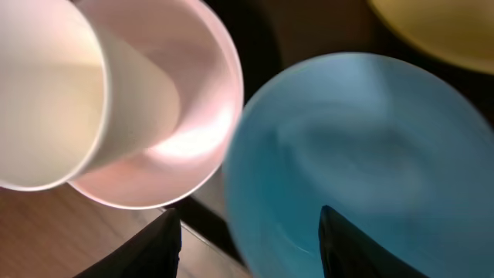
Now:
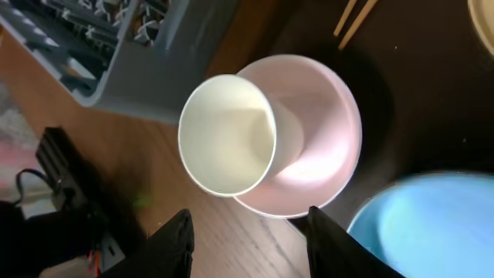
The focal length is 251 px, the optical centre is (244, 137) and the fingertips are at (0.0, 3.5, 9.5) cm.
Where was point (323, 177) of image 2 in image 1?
[207, 150]
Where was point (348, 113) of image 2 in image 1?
[229, 66]
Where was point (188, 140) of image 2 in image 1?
out of view
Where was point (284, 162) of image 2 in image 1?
[148, 132]
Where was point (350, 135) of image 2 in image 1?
[234, 95]
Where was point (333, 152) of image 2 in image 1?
[218, 119]
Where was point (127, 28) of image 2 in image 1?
out of view
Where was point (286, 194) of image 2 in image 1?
[163, 176]
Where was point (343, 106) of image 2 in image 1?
[224, 59]
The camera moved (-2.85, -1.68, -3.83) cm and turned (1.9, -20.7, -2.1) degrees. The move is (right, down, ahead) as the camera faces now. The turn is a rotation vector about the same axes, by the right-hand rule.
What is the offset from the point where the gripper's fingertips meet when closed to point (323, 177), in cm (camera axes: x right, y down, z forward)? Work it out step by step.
In image 1: (207, 150)
Lens distortion: small
Corrected for the turn = (207, 150) rotated by (-1.9, 20.7, 2.1) degrees = (298, 159)
Disparity in x = 298 - 323 = -25 px
Pixels from centre = 298 - 244 = 54 px
Depth = (focal length * move right - pixels from centre * move ahead) / disparity = (251 * (-2.85) - 54 * (-3.83)) / (-25) = (-715.35 - (-206.82)) / (-25) = -508.53 / (-25) = 20.3 cm
Right of the camera = (x - centre x) * depth / focal length = (323 - 244) * 20.3 / 251 = 6.4 cm
Down from the camera = (y - centre y) * depth / focal length = (177 - 137) * 20.3 / 251 = 3.2 cm
From the fingertips = (right, down, depth) - fingertips = (6.4, 3.2, 20.3) - (0.0, 3.5, 9.5) = (6.4, -0.3, 10.8) cm
Between the fingers? no
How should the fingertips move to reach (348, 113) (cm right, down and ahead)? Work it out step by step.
In image 1: (229, 66)
Lens distortion: small
Corrected for the turn = (229, 66) rotated by (-1.9, 20.7, 2.1) degrees = (324, 73)
Disparity in y = 73 - 113 = -40 px
Pixels from centre = 73 - 137 = -64 px
Depth = (focal length * move down - pixels from centre * move ahead) / disparity = (251 * (-1.68) - (-64) * (-3.83)) / (-40) = (-421.68 - 245.12) / (-40) = -666.8 / (-40) = 16.7 cm
Right of the camera = (x - centre x) * depth / focal length = (348 - 244) * 16.7 / 251 = 6.9 cm
Down from the camera = (y - centre y) * depth / focal length = (113 - 137) * 16.7 / 251 = -1.6 cm
From the fingertips = (right, down, depth) - fingertips = (6.9, -1.6, 16.7) - (0.0, 3.5, 9.5) = (6.9, -5.1, 7.2) cm
Between the fingers? no
